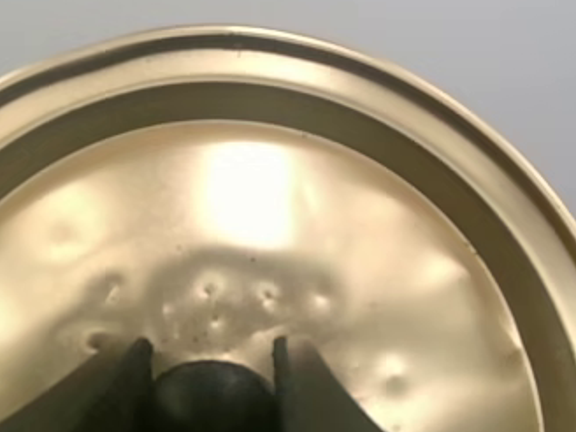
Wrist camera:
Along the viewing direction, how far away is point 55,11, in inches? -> 14.8 inches
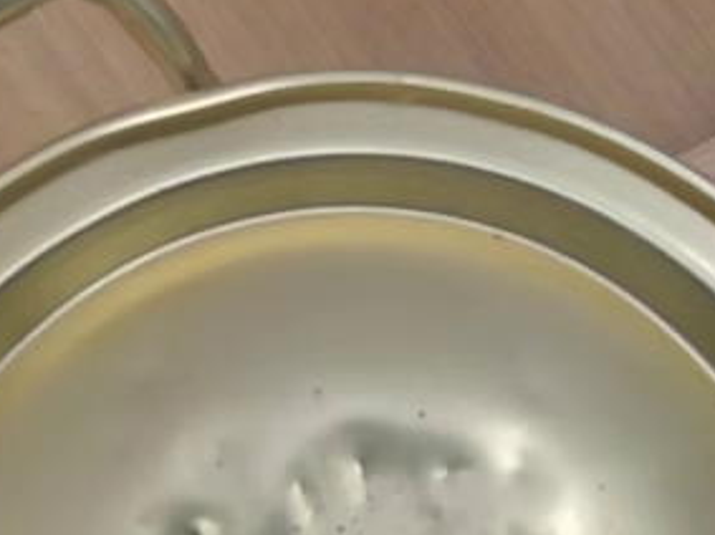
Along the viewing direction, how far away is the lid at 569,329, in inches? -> 5.7 inches
